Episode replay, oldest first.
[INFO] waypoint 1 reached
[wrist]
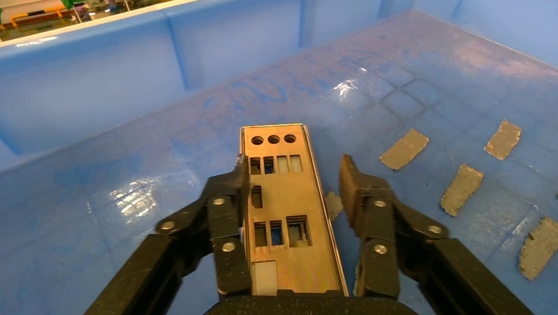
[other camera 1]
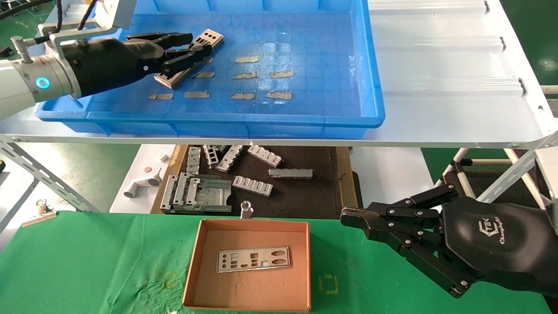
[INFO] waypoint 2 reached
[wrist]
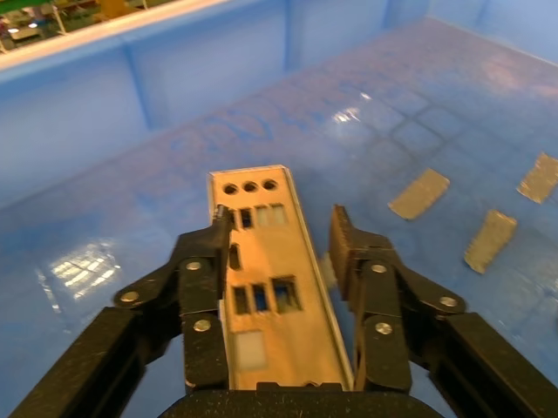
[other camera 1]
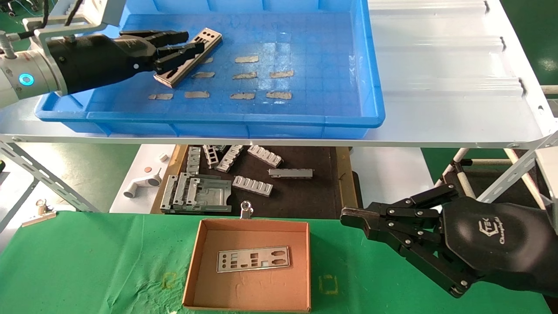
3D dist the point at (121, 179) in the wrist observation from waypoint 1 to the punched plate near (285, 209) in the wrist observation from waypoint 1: 11 cm
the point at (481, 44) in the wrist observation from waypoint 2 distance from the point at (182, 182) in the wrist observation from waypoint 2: 28 cm
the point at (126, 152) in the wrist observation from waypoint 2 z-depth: 24 cm
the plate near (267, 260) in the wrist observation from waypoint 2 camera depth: 17 cm
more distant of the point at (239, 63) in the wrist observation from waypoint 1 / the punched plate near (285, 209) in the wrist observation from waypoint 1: the point at (239, 63) in the wrist observation from waypoint 1
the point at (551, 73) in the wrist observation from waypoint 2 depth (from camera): 30 cm
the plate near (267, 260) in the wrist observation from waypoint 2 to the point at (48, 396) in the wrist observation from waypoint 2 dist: 11 cm
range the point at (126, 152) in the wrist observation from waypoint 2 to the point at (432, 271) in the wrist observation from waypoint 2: 19 cm
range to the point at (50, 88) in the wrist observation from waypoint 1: 18 cm
